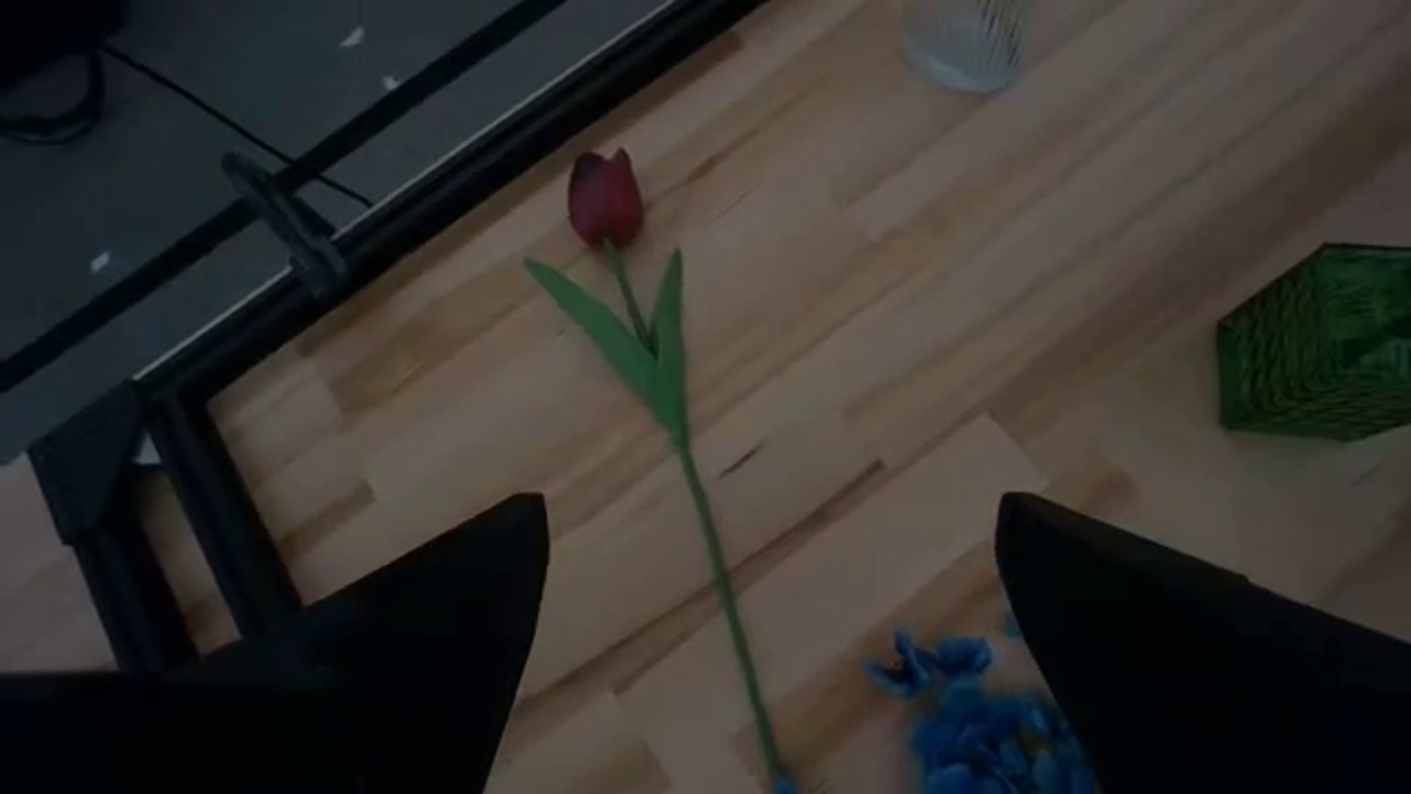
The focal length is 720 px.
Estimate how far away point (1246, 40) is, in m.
0.356
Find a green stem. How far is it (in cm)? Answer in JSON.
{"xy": [677, 442], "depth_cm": 33.2}
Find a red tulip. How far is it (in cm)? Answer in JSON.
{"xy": [605, 195], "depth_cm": 34.6}
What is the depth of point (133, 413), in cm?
35.5
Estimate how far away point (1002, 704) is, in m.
0.266
